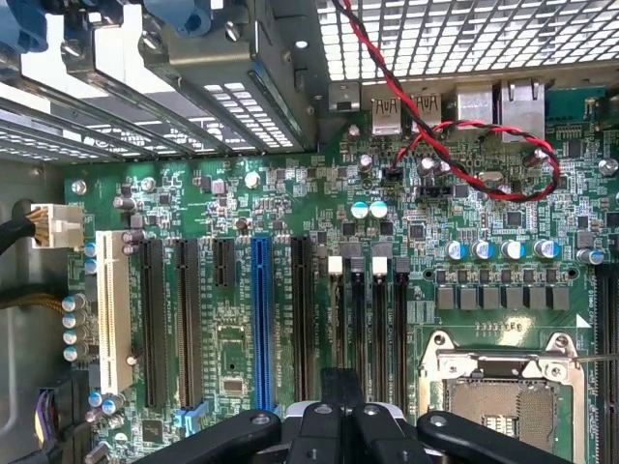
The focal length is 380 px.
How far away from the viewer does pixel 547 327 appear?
0.599 ft

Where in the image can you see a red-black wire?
[463, 155]

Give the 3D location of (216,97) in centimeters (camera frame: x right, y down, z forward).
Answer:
(-2.7, -4.1, 11.2)

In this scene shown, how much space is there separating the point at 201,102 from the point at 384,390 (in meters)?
0.157

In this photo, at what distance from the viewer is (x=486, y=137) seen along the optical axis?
17.1cm

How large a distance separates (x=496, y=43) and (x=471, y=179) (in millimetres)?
68

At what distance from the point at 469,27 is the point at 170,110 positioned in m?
0.101

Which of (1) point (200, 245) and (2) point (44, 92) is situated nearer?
(2) point (44, 92)

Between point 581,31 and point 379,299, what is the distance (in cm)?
13.0

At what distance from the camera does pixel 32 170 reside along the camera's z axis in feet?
0.664

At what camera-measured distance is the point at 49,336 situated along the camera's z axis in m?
0.209

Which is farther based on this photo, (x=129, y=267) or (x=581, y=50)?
(x=129, y=267)

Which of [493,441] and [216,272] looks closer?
[493,441]

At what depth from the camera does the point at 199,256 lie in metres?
0.206

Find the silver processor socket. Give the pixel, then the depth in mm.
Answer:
(503, 388), 185 mm

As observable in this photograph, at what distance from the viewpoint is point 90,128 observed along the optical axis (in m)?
0.148

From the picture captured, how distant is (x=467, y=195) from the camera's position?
0.609 feet

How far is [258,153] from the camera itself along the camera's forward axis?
20.0cm

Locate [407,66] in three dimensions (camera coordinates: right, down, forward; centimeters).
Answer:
(3.8, -6.5, 14.3)
